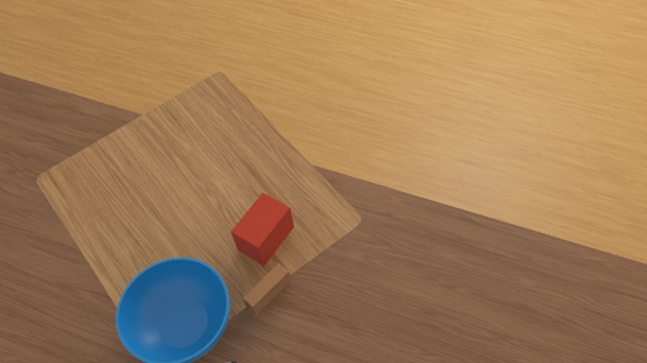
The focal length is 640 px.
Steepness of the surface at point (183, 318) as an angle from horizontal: 0°
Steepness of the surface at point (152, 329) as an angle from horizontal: 33°
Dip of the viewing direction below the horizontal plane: 57°
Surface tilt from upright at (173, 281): 43°
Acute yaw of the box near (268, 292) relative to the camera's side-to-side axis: 47°
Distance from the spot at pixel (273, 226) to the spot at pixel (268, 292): 0.104 m
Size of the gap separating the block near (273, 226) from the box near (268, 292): 0.028 m
